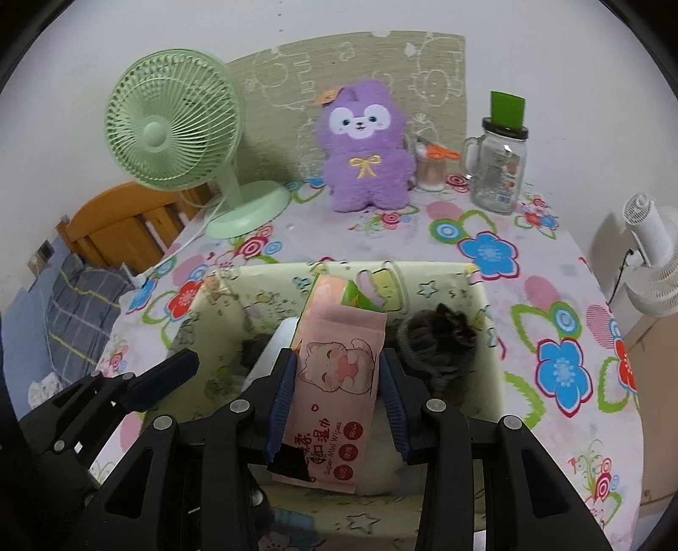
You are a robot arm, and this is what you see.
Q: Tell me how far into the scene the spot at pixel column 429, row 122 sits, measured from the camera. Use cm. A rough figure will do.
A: ~37 cm
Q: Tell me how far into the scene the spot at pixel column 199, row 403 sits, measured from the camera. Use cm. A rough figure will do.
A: ~15 cm
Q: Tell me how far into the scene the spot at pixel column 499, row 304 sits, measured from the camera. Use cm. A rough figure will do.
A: ~24 cm
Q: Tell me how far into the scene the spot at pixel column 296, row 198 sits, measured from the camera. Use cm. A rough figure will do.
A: ~44 cm
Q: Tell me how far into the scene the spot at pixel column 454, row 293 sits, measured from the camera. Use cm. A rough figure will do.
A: ~17 cm
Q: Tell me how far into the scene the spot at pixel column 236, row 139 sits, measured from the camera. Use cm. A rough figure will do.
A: ~28 cm
